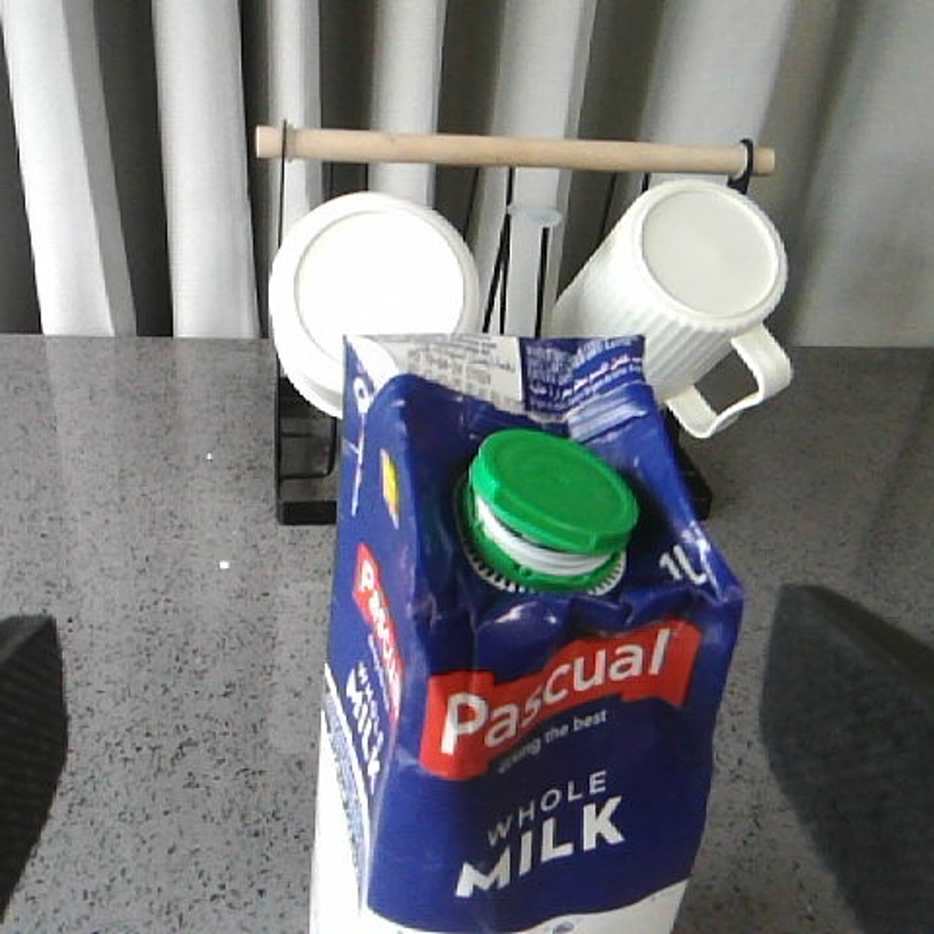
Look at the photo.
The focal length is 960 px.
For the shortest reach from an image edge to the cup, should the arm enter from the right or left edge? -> Right
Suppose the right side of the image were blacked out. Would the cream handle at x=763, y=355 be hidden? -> Yes
